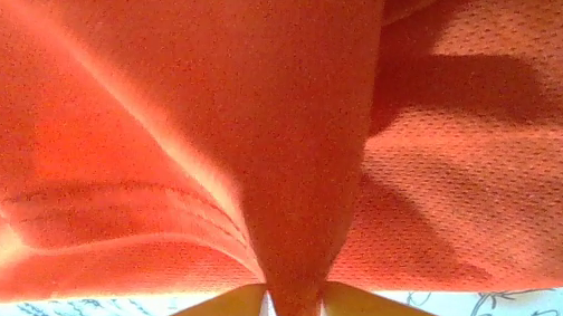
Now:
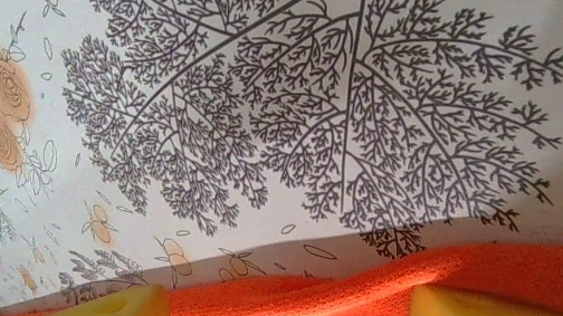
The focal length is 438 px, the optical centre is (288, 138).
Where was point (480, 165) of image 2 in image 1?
out of view
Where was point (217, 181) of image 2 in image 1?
out of view
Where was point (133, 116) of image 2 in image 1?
out of view
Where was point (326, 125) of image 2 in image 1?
out of view
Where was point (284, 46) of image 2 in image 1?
out of view
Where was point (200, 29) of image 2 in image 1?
out of view
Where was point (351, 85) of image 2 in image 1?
out of view
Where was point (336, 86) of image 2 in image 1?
out of view
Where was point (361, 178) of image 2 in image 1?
out of view
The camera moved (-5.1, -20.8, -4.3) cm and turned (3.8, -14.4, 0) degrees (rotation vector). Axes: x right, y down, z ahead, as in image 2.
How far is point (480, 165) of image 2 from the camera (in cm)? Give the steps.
Match in image 1: out of view, so can't triangulate
Estimated depth ~ 7.4 cm
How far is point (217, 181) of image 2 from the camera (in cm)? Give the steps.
Match in image 1: out of view, so can't triangulate
Estimated depth ~ 11.8 cm
